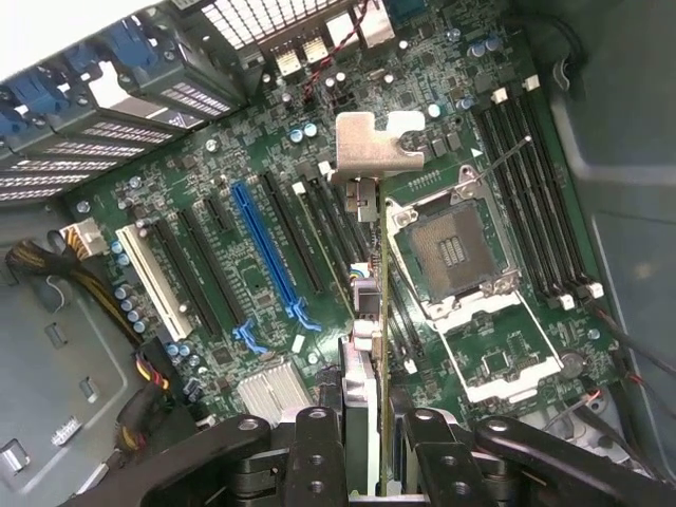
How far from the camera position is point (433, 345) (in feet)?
0.993

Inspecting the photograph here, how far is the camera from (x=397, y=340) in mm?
299

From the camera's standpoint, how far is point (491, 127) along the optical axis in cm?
27.1

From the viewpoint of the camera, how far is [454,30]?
0.258 meters

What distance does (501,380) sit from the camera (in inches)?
10.23

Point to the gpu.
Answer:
(368,292)

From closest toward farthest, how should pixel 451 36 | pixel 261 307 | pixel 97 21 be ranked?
pixel 97 21
pixel 451 36
pixel 261 307

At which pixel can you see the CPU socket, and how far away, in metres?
[454,248], 0.287 metres

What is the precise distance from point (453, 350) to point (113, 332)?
0.798 ft

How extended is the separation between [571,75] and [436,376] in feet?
0.708

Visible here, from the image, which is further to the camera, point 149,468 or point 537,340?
point 537,340

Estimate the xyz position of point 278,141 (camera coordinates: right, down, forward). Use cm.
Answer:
(-3.9, -7.8, 27.5)

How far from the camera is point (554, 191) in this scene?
0.275 m

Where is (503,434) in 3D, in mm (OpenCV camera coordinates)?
(40, 42, 99)

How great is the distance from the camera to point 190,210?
0.932 ft

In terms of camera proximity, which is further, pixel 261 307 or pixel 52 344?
pixel 261 307

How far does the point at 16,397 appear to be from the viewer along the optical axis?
0.207 m

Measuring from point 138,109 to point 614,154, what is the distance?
9.92 inches

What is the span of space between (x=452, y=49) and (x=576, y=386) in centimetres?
25.7
